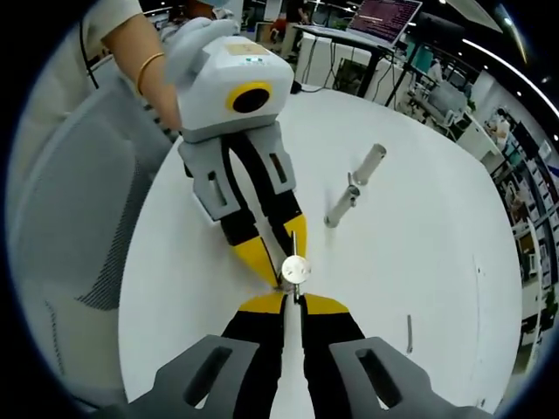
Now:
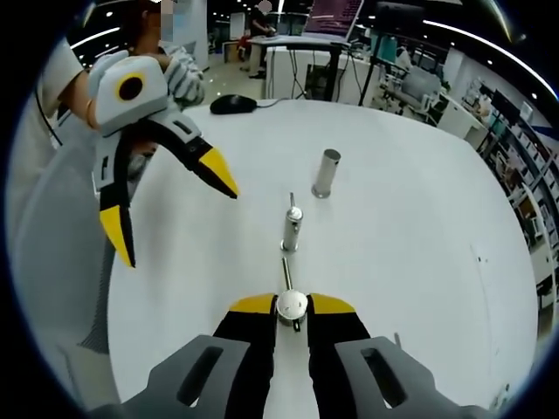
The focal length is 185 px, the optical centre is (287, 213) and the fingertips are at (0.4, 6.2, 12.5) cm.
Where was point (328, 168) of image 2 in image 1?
[373, 159]
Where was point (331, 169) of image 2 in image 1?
[376, 161]
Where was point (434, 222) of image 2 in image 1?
[447, 228]
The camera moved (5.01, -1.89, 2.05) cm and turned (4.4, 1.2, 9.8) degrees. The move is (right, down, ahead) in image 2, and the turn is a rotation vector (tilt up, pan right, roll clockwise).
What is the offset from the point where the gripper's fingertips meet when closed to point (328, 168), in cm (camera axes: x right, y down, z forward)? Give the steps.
In image 1: (373, 159)
Lens distortion: too large to triangulate
Estimated depth ≈ 19.8 cm
Right of the camera ≈ 4.5 cm
Down from the camera ≈ -5.0 cm
Offset = (right, down, depth) - fingertips = (4.5, -5.0, 19.8) - (0.4, 6.2, 12.5) = (4.1, -11.2, 7.3) cm
Would the fingertips close on that exact spot? no
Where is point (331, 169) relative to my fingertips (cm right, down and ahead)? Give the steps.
In image 1: (376, 161)
Lens distortion: too large to triangulate
Estimated depth ≈ 19.9 cm
Right of the camera ≈ 4.9 cm
Down from the camera ≈ -4.9 cm
Offset = (right, down, depth) - fingertips = (4.9, -4.9, 19.9) - (0.4, 6.2, 12.5) = (4.5, -11.1, 7.4) cm
Would the fingertips close on that exact spot? no
